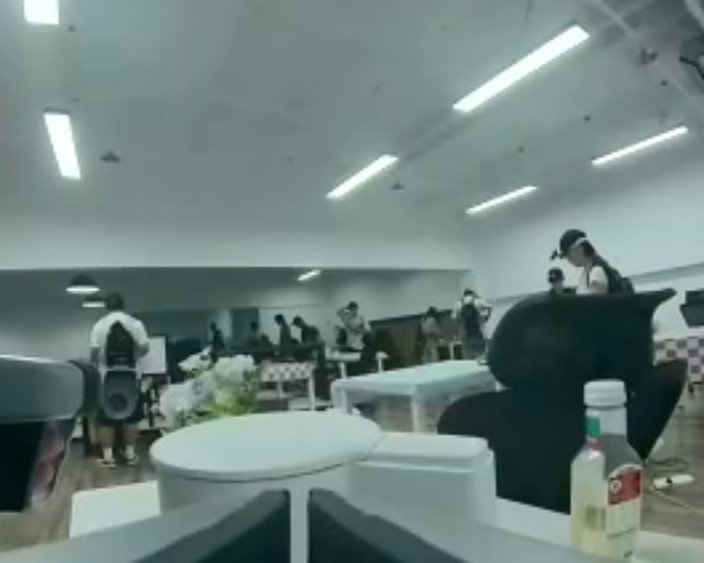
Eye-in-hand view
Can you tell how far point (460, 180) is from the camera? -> That's 601.6 cm.
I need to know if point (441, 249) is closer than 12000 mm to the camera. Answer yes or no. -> yes
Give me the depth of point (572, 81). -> It's roughly 394.1 cm from the lens.
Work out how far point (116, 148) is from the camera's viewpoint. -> About 435.7 cm from the camera.
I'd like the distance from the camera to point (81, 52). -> 282.5 cm or so.
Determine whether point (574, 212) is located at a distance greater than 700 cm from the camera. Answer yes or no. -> no
